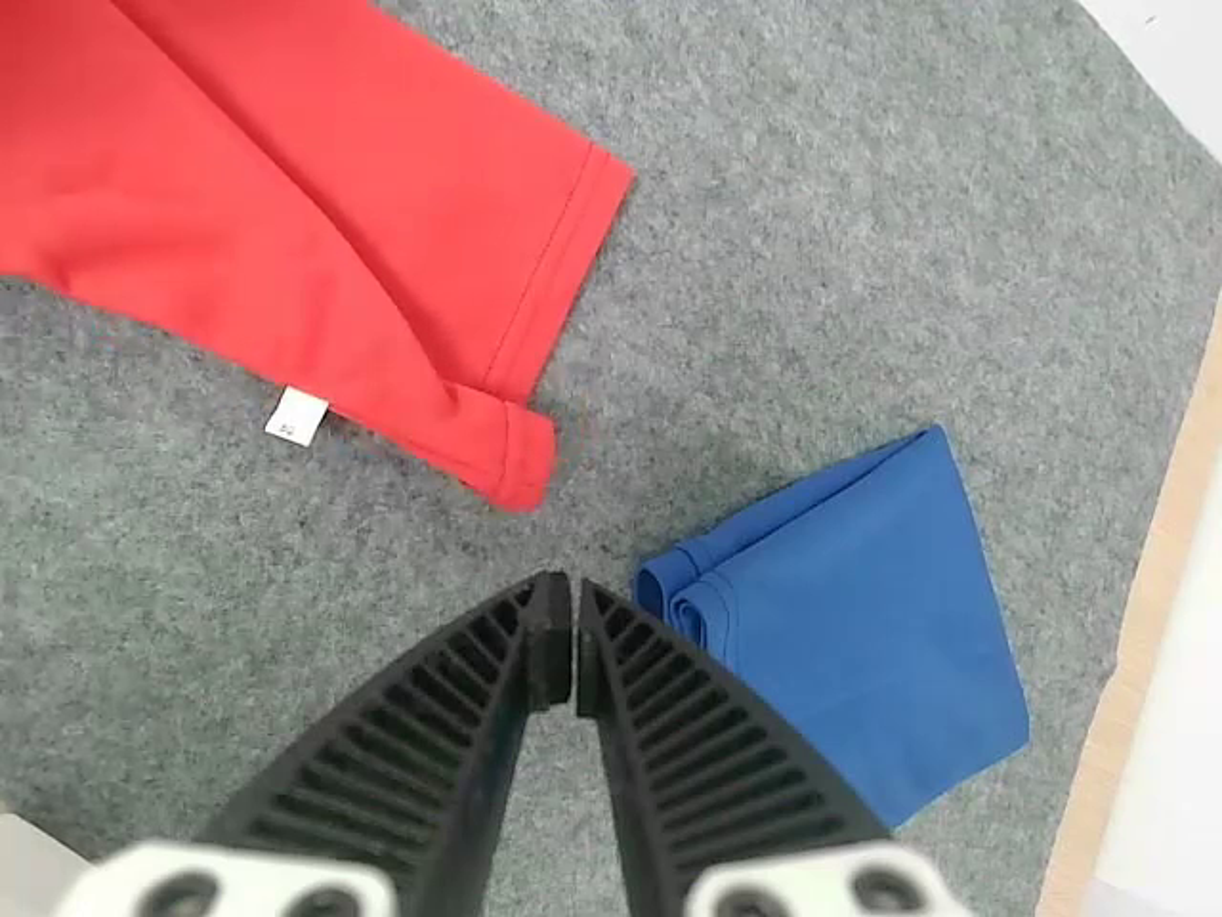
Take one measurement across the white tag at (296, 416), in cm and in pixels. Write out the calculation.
Actual size ≈ 1.6 cm
Edges: (286, 438), (308, 393)
Size in pixels = √((308 - 286)² + (438 - 393)²) = 50 px
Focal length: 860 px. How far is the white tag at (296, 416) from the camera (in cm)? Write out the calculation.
Distance from the camera = focal length × actual size / size in pixels = 860 × 1.6 / 50 = 27.5 cm
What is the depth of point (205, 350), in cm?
27.4
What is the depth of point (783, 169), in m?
0.37
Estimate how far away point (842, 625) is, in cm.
36.3
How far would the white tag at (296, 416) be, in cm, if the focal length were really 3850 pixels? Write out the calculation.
Distance from the camera = focal length × actual size / size in pixels = 3850 × 1.6 / 50 = 123.2 cm
